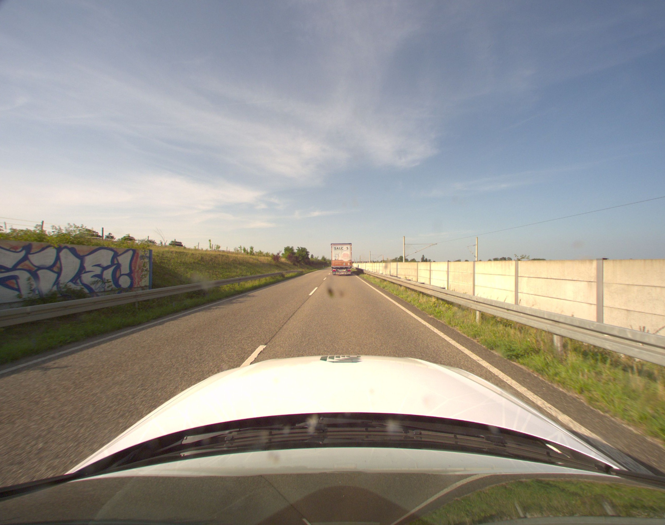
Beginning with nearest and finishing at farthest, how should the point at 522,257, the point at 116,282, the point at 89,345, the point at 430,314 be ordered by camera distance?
the point at 89,345
the point at 430,314
the point at 116,282
the point at 522,257

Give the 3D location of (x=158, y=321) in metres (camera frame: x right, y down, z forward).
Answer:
(-4.96, 1.67, 6.92)

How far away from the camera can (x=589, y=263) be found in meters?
11.4

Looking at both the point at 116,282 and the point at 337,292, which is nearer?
the point at 116,282

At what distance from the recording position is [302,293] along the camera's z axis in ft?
44.0

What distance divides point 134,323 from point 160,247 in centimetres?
2454

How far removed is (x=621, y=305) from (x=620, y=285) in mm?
786

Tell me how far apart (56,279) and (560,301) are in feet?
68.3

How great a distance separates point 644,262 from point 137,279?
65.8ft

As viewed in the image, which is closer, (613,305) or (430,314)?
(430,314)

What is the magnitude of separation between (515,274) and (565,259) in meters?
3.68

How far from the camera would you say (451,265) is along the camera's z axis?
25.4 meters

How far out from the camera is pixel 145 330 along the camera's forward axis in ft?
19.7

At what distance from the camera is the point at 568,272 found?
12441mm

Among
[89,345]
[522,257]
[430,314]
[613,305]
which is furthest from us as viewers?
[522,257]

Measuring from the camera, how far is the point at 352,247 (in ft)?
99.7

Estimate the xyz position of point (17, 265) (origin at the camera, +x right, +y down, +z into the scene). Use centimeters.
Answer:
(-850, 11, 660)

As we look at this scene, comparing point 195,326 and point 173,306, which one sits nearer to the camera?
point 195,326

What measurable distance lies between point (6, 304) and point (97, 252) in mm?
2775

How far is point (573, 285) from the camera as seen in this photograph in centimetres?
1220

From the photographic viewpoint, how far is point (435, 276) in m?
29.6

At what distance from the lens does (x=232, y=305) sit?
974 centimetres

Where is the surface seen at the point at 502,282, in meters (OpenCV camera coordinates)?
(11.59, 1.45, 17.40)
